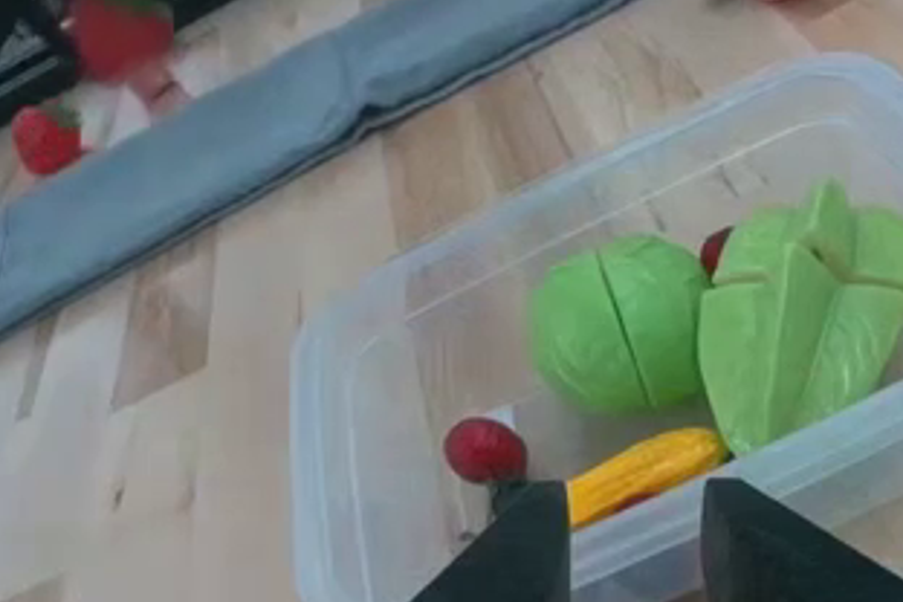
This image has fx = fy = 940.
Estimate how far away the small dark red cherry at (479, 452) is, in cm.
25.5
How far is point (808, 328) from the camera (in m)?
0.218
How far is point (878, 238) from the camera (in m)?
0.227
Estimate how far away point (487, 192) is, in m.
0.372
